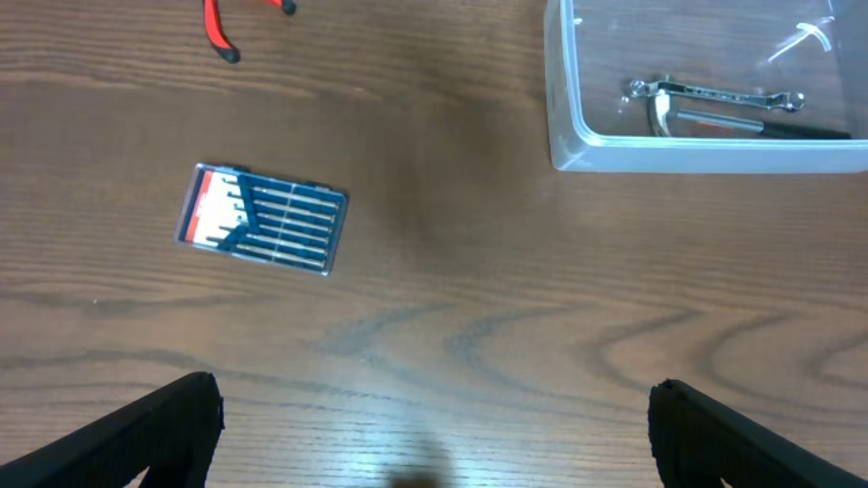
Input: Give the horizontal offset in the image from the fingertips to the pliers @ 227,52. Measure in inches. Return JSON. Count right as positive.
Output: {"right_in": -7.5}
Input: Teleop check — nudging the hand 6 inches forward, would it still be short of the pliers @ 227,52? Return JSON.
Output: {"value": true}
